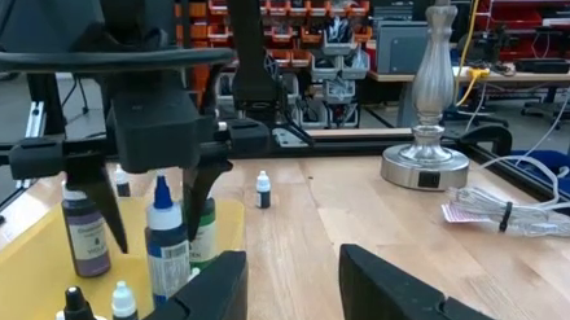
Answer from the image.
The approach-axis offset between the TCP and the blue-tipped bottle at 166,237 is 18.7 cm.
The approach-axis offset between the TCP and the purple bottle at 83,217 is 24.9 cm.
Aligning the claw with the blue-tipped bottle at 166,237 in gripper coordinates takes 7.7 cm left and 9.0 cm down.
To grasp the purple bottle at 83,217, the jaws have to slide left.
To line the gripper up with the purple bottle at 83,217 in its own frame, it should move 16.5 cm left and 10.2 cm down.
